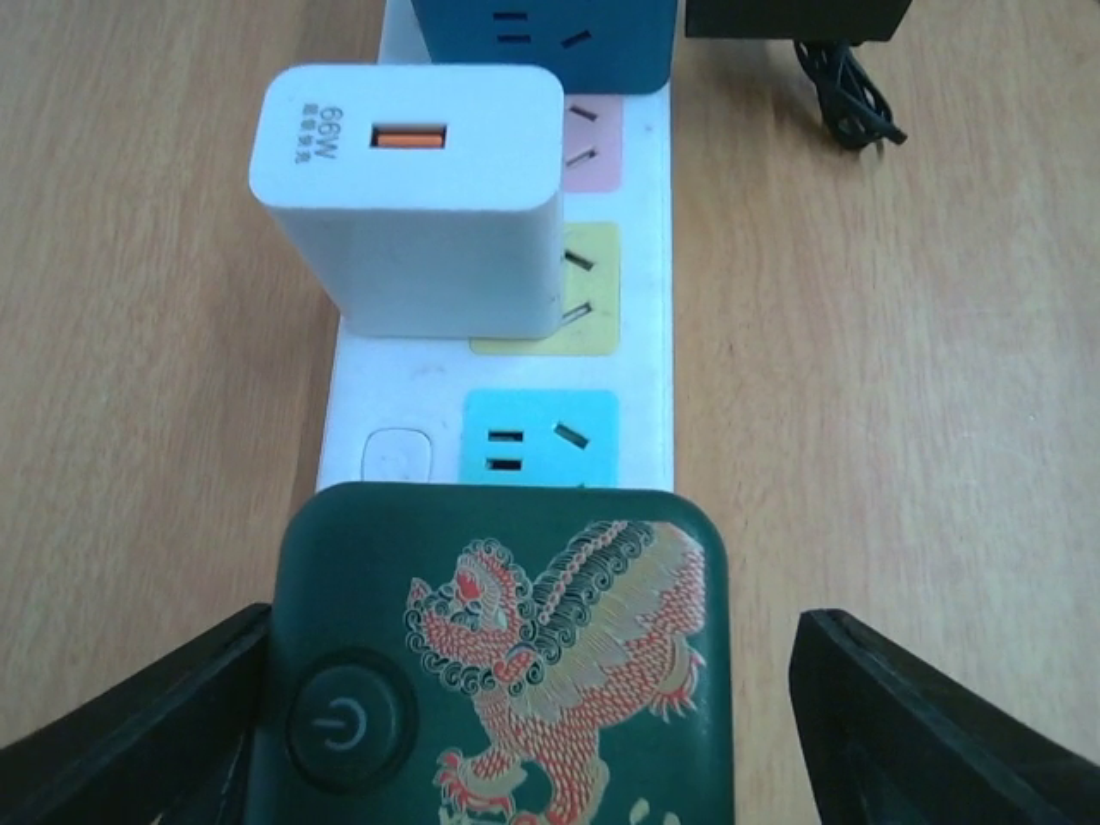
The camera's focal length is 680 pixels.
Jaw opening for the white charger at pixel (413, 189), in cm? 4.8 cm
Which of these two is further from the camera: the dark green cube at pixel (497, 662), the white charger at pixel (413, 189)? The white charger
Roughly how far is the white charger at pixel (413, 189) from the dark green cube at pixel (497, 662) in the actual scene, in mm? 71 mm
